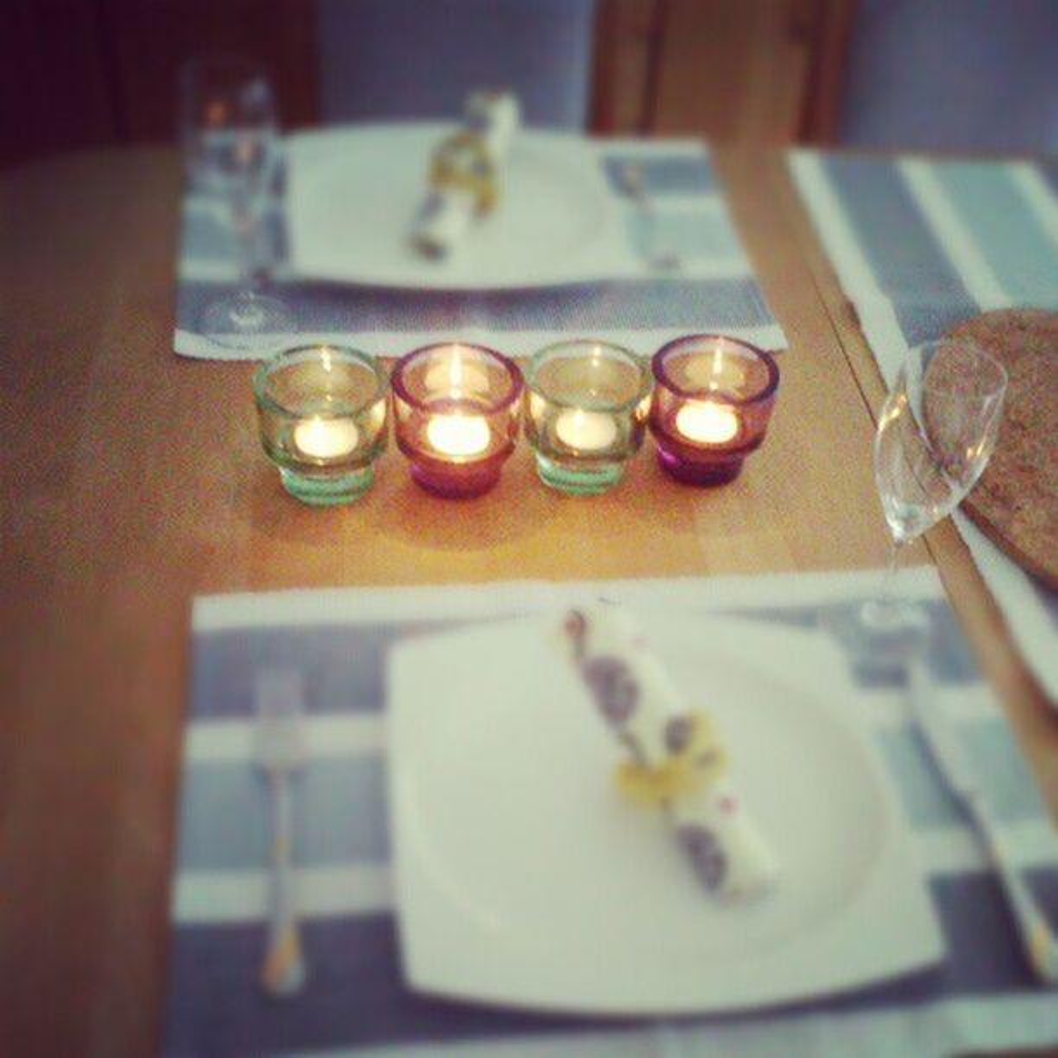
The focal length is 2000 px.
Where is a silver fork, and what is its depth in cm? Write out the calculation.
Location: (279, 777)
Endpoints: (279, 669), (282, 994)
Size in pixels = √((282 − 279)² + (994 − 669)²) = 325 px
Actual size ≈ 16.8 cm
Depth = focal length × actual size / size in pixels = 2000 × 16.8 / 325 = 103.4 cm
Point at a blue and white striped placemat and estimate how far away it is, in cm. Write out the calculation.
Location: (512, 312)
Endpoints: (180, 306), (745, 260)
Size in pixels = √((745 − 180)² + (306 − 260)²) = 567 px
Actual size ≈ 40.0 cm
Depth = focal length × actual size / size in pixels = 2000 × 40.0 / 567 = 141.1 cm
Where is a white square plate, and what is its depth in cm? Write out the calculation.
Location: (618, 863)
Endpoints: (395, 790), (918, 879)
Size in pixels = √((918 − 395)² + (879 − 790)²) = 531 px
Actual size ≈ 26.8 cm
Depth = focal length × actual size / size in pixels = 2000 × 26.8 / 531 = 100.9 cm
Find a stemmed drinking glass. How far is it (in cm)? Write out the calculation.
Location: (932, 450)
Endpoints: (870, 637), (967, 343)
Size in pixels = √((967 − 870)² + (637 − 343)²) = 310 px
Actual size ≈ 17.8 cm
Depth = focal length × actual size / size in pixels = 2000 × 17.8 / 310 = 114.8 cm
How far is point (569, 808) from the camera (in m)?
1.028
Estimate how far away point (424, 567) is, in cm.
116.9
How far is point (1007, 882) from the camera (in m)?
0.996
